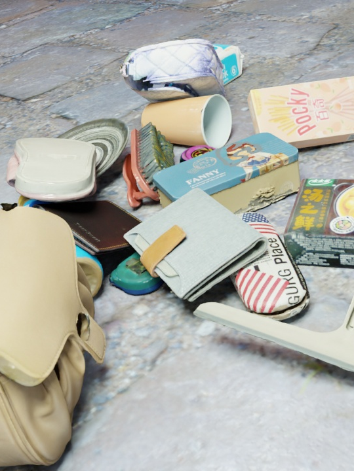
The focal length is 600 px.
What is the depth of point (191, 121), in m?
0.86
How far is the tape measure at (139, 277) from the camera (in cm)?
64.1
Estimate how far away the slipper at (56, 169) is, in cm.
74.0
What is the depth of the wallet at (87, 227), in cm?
66.8
